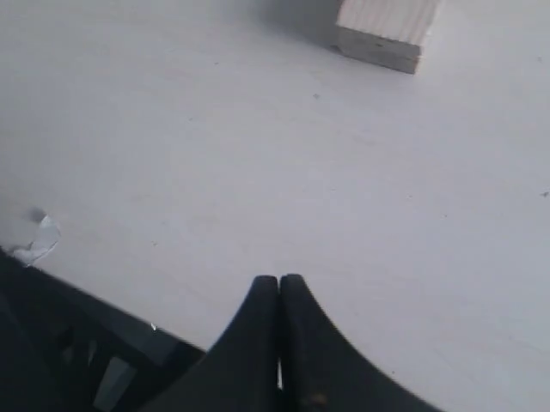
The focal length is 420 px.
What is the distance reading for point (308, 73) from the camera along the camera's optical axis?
0.281 metres

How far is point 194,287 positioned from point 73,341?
14.8cm

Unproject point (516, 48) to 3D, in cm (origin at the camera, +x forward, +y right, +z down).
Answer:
(25.2, 14.3, -8.4)

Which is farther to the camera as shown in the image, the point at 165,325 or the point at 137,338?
the point at 137,338

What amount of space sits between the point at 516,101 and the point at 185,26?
0.222 meters

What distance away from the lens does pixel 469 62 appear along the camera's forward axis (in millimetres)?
258

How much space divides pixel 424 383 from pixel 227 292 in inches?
5.29

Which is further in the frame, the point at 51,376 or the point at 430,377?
the point at 51,376

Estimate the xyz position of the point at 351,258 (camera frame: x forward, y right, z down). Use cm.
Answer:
(26.9, 5.0, 4.3)

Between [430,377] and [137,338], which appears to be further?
[137,338]

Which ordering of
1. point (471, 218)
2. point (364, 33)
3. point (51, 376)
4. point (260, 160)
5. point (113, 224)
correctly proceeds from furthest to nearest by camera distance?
point (51, 376)
point (113, 224)
point (260, 160)
point (471, 218)
point (364, 33)

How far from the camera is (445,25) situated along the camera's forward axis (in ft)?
0.859

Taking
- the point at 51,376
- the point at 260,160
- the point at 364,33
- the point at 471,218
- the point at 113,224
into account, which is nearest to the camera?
the point at 364,33

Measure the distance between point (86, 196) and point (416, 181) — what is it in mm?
237

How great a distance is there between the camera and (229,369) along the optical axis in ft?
0.239

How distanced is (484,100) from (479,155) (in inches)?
1.30

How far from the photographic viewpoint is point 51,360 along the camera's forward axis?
351 mm

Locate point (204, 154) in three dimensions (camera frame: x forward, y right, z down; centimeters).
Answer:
(29.8, -4.9, -2.6)

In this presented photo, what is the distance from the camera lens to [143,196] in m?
0.309

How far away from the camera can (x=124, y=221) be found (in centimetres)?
31.2

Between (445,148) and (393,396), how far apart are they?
0.725 feet

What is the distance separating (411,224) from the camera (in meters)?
0.262

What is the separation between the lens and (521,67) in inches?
9.87
